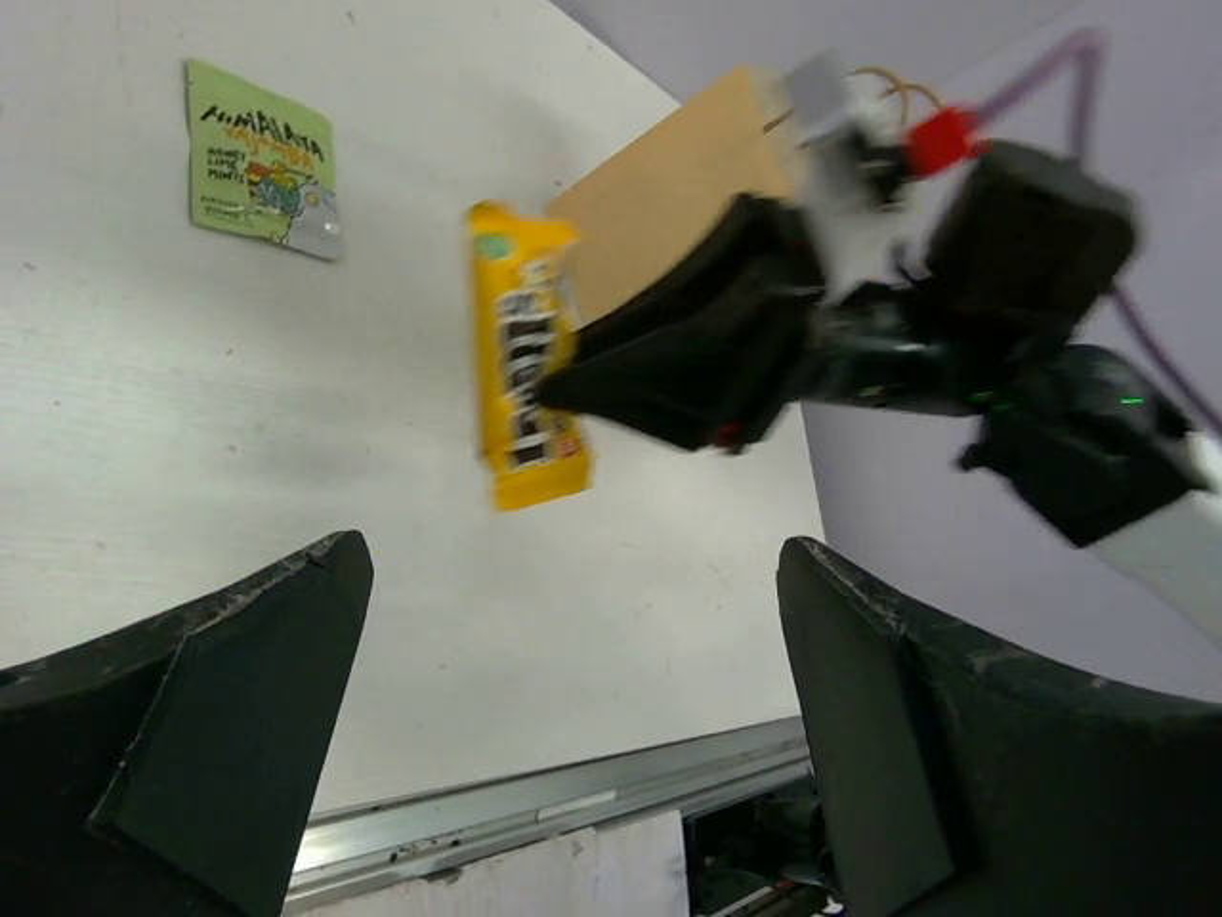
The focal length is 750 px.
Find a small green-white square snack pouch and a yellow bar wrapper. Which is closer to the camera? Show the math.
Small green-white square snack pouch: pixel (260, 148), depth: about 45.1 cm
Yellow bar wrapper: pixel (531, 447), depth: about 32.8 cm
Depths: 32.8 < 45.1
Closer to the camera: yellow bar wrapper
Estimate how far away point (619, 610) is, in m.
0.585
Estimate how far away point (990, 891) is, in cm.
7.3
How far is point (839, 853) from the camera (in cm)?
11.1
